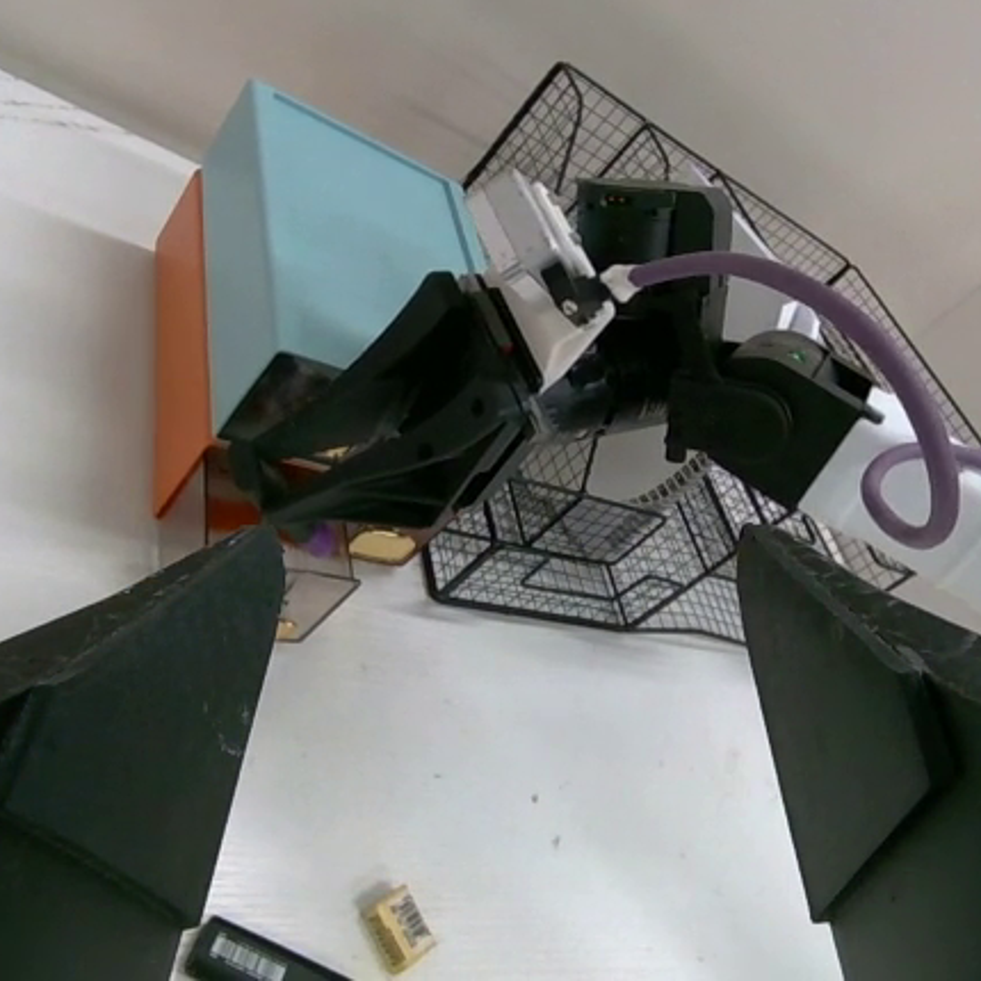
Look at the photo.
is the gripper right of the teal box located at column 327, row 226?
yes
are your jaws right of the barcode located at column 224, row 947?
yes
If the robot picked up the barcode located at column 224, row 947, which way would it have to carry it in the image to reach the teal box located at column 327, row 226, down or up?
up
